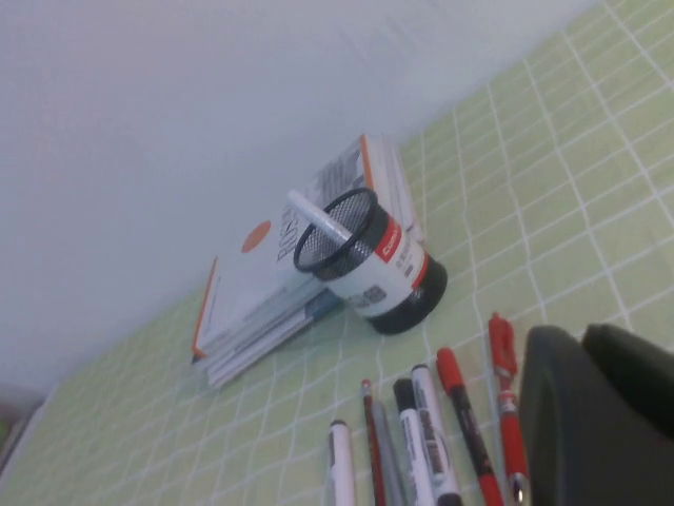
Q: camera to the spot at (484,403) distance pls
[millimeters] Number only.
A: 413
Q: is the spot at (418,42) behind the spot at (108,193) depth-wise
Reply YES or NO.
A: NO.
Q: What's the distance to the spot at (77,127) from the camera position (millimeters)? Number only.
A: 829
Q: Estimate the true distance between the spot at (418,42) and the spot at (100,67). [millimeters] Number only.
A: 381
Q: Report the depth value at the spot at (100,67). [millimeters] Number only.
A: 776
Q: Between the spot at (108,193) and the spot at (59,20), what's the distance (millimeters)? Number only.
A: 237
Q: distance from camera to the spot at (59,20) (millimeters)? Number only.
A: 744
